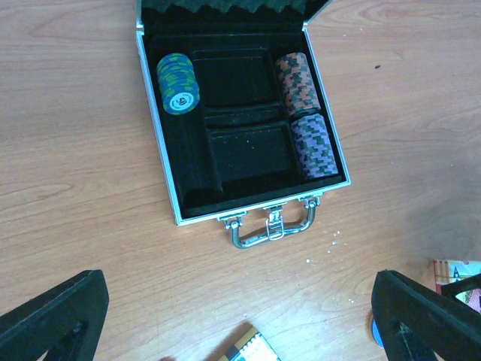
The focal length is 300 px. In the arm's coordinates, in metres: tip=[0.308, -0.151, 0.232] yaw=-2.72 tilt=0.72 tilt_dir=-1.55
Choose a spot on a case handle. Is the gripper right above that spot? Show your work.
Case handle: at (276, 231)
Spot straight below the gripper: (171, 260)
Offset right in the picture ~ 0.112 m
Offset up in the picture ~ 0.030 m
Picture right, in the arm's axes = (cos(yaw), sin(yaw)) = (cos(-2.72), sin(-2.72)) = (-0.912, -0.409)
Picture up, in the arm's axes = (-sin(yaw), cos(yaw)) = (0.409, -0.912)
Move = offset right * picture right + offset up * picture up = 0.112 * (-0.912, -0.409) + 0.030 * (0.409, -0.912) = (-0.090, -0.073) m
Target = tip + move = (0.308, -0.151) + (-0.090, -0.073) = (0.218, -0.224) m
Distance to move = sqrt((-0.090)**2 + (-0.073)**2) = 0.116 m
Lined up (within 0.02 m)? 0.116 >= 0.02, so no
